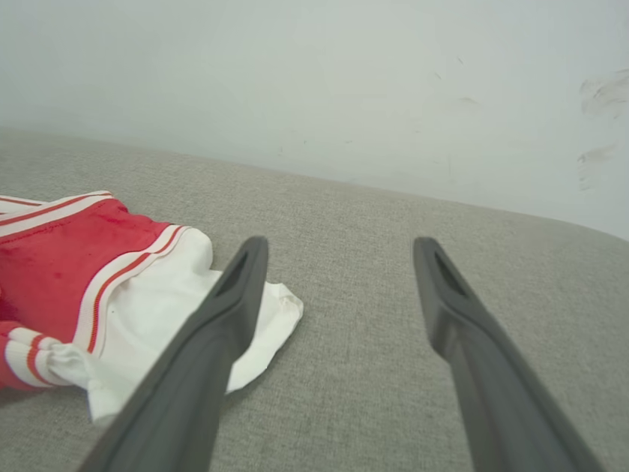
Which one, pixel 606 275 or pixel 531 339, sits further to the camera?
pixel 606 275

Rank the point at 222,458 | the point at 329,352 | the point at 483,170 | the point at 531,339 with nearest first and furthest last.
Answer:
the point at 222,458 < the point at 329,352 < the point at 531,339 < the point at 483,170

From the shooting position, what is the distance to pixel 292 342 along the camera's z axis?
0.214 meters

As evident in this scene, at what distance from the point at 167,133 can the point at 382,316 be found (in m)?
0.530

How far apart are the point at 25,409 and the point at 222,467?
9.7cm

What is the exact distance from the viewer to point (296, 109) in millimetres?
557

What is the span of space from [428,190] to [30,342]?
1.780 feet

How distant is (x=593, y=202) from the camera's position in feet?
1.791

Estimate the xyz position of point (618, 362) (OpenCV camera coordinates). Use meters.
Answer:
(0.199, 0.083, 0.224)

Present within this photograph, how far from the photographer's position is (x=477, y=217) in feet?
1.207

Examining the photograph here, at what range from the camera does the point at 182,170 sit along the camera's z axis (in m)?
0.385

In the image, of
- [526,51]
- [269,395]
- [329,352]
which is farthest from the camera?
[526,51]

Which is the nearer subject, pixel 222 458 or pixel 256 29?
pixel 222 458

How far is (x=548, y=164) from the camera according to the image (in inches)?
20.80

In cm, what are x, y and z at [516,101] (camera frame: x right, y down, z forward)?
(28.4, -18.9, 49.0)

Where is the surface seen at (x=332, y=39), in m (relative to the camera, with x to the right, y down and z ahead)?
(0.025, -0.271, 0.494)

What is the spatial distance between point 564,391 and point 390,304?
0.370 feet

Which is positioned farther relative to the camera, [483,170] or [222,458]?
[483,170]

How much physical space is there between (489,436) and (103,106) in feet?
2.353

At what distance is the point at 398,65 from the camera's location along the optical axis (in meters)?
0.495

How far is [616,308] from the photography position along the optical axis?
26.7 centimetres

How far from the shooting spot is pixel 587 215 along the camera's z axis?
56.0cm

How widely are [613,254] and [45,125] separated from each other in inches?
33.89
